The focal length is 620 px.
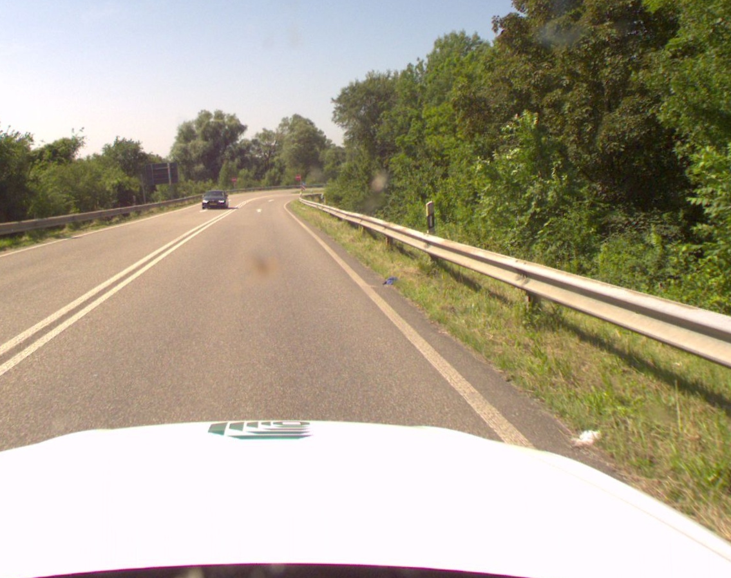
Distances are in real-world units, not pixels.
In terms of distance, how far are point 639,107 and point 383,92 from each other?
160 feet

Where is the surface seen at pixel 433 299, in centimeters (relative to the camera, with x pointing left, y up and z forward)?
(-76, -10, 818)

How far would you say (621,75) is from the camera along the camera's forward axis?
1942cm

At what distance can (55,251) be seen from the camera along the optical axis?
48.9 ft

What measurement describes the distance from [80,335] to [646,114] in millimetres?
17208

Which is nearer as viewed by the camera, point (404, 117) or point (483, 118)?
point (483, 118)

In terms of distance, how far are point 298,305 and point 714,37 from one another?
961cm

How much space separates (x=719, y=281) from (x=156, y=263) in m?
9.30

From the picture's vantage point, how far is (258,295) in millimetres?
8834

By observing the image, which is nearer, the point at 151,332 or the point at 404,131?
the point at 151,332

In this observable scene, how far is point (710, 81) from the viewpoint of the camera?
12321 mm

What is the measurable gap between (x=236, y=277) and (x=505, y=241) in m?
7.21

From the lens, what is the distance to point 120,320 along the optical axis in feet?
23.1

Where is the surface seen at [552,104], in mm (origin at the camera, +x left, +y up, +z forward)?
(-5900, 5955, 21059)

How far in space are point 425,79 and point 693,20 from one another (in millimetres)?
47297

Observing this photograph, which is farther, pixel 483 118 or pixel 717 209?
pixel 483 118

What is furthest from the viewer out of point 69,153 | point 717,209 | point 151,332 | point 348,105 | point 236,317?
point 348,105

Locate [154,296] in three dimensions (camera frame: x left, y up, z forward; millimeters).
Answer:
(3029, -130, 8627)

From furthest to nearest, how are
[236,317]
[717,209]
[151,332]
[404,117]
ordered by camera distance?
[404,117] → [717,209] → [236,317] → [151,332]

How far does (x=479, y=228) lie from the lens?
1875cm

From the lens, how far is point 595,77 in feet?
71.7

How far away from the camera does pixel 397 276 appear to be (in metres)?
10.2

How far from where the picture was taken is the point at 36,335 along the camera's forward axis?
6.36 m
